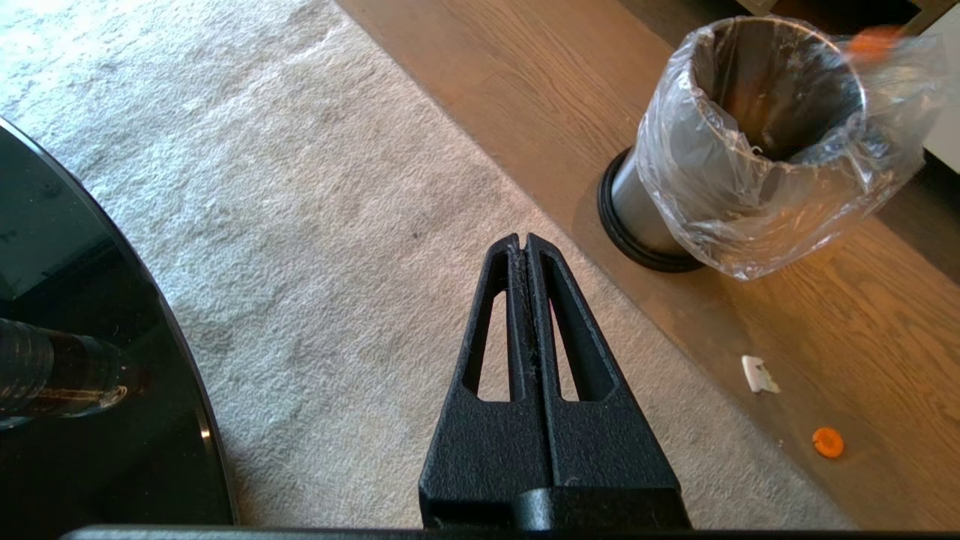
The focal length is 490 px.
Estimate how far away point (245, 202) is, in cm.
80.0
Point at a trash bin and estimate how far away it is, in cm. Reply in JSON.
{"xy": [731, 162], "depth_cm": 50.3}
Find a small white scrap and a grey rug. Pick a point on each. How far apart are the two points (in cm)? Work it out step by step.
Small white scrap: at (761, 383), depth ~ 74.0 cm
Grey rug: at (311, 207), depth ~ 80.2 cm
Gap in the image plane ~ 75.8 cm
Depth gap = 80.2 - 74.0 = 6.2 cm
Straight-line distance = sqrt(gap in the image plane**2 + depth gap**2) = sqrt(75.8**2 + 6.2**2) = 76.1 cm
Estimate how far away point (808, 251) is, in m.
0.493
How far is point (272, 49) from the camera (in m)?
0.898
